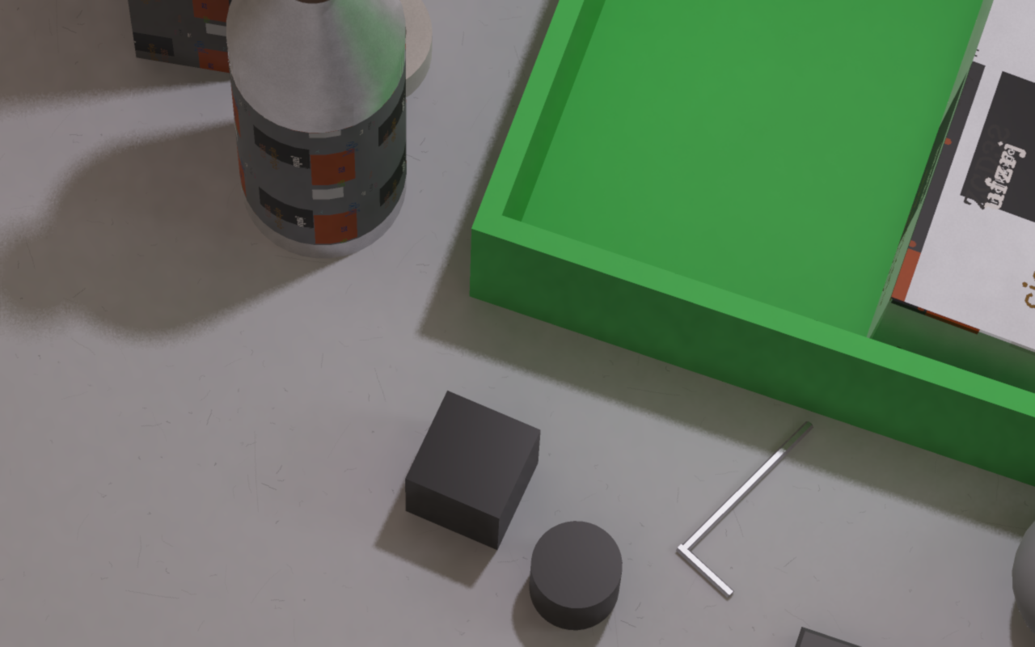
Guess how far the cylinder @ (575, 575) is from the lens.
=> 5.7 feet
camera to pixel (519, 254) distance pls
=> 5.8 feet
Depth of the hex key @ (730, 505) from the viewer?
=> 5.9 feet
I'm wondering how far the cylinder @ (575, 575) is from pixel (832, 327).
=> 0.5 feet
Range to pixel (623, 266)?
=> 5.7 feet
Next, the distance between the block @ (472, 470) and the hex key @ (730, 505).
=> 0.4 feet
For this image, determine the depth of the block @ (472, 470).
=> 5.8 feet
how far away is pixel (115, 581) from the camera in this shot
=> 5.8 feet
